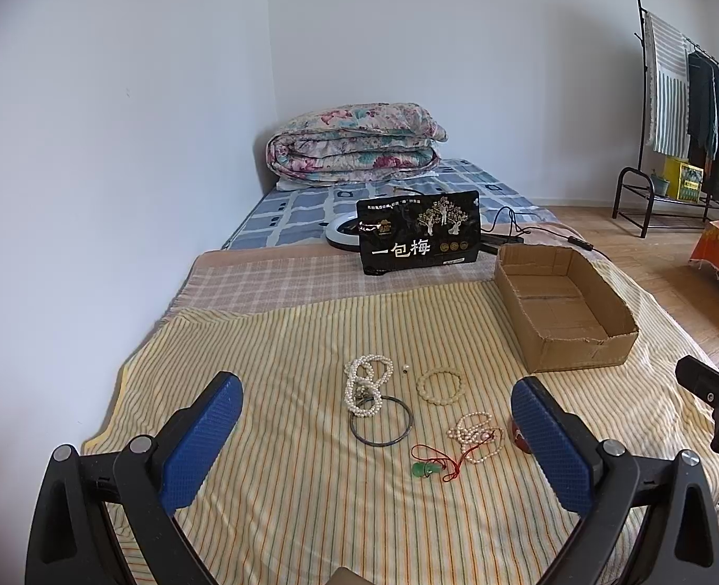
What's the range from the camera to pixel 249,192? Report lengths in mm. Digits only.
1113
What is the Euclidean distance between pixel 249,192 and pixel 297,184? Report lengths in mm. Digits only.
224
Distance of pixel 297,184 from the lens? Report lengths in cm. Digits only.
125.9
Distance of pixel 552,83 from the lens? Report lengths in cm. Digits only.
138.3
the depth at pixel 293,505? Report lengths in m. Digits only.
0.262
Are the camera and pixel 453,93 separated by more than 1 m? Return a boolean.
true
